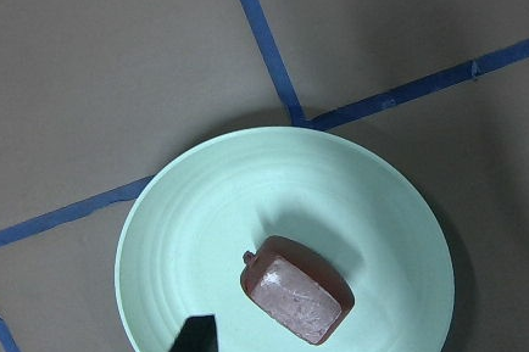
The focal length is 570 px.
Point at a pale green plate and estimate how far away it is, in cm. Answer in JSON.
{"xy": [191, 234], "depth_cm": 34.6}
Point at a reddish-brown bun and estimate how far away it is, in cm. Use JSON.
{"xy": [299, 291], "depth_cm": 30.6}
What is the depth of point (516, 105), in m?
0.328
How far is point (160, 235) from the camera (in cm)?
34.1
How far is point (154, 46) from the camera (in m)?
0.331
